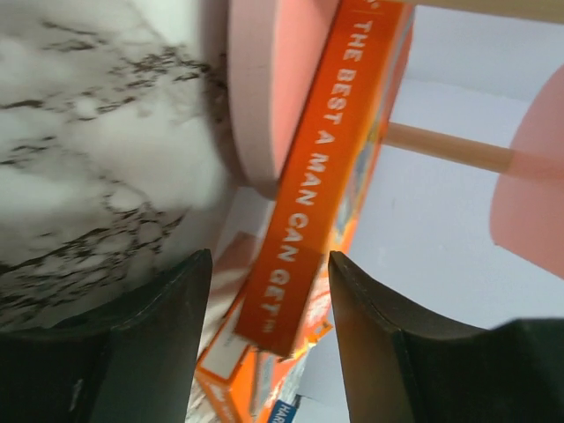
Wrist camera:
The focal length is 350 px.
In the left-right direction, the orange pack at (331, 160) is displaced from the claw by 25 mm right.
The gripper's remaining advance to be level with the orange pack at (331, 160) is 25 mm.
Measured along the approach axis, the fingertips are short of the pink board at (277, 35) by 21 mm.
